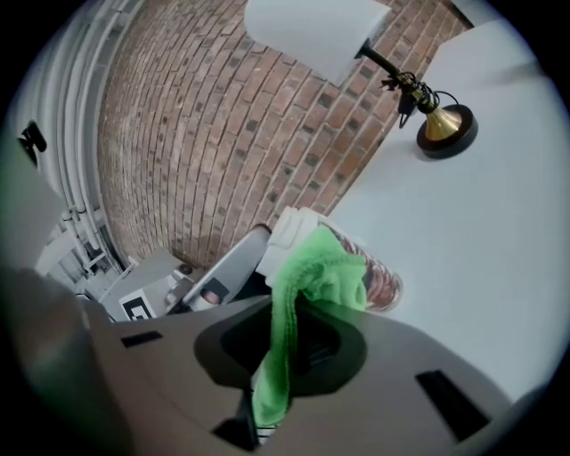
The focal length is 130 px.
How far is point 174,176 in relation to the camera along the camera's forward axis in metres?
0.50

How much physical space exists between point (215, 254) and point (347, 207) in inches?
27.81

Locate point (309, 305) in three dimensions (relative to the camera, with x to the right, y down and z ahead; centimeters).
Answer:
(1.7, 5.5, 8.8)

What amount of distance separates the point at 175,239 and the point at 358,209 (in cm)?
96.0

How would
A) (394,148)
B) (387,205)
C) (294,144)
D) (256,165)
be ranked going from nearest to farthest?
(387,205)
(394,148)
(294,144)
(256,165)

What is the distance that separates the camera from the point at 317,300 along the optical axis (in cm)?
9.5

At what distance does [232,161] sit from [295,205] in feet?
0.95

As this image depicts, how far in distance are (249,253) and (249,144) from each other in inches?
17.56

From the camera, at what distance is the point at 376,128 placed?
34.2cm

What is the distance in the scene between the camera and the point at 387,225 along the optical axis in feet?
0.77

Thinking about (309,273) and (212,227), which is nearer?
(309,273)

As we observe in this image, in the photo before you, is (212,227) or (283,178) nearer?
(283,178)

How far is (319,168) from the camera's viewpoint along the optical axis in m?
0.44

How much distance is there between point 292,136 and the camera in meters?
0.39

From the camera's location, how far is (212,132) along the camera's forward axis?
0.40 meters

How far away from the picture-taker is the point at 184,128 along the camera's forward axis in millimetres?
391

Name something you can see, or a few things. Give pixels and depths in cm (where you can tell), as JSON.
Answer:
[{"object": "white lid", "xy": [291, 229]}, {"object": "cloth", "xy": [313, 284], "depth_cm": 9.7}]

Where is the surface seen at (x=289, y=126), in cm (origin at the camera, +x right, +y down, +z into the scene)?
(1.0, -33.2, 37.9)
